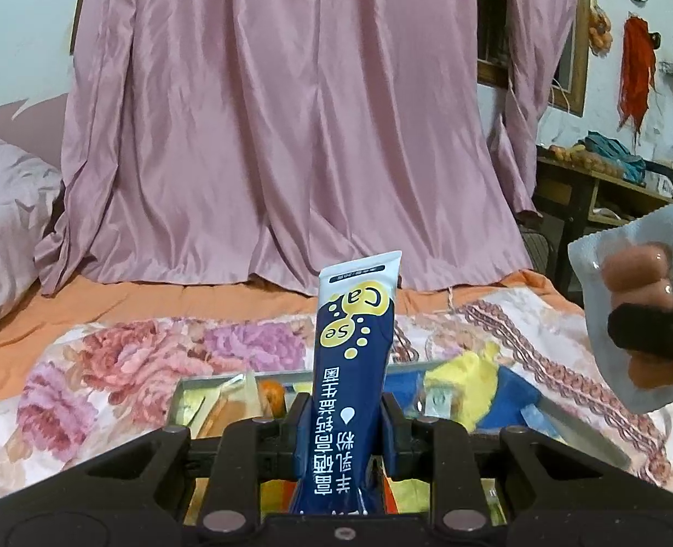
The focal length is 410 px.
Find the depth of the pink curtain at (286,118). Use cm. 78.8
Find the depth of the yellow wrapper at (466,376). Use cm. 44.6
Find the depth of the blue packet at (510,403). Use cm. 39.3
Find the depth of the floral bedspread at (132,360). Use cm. 43.6
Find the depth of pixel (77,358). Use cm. 39.0
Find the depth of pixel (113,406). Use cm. 38.1
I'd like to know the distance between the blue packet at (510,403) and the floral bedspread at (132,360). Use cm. 43.3
